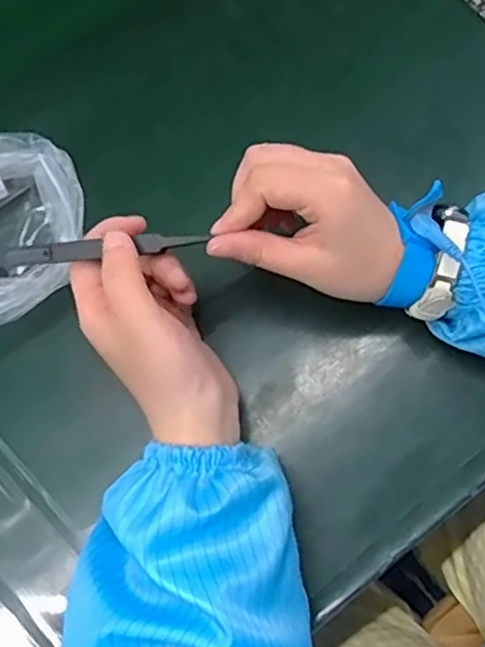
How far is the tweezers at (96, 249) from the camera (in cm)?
31.9
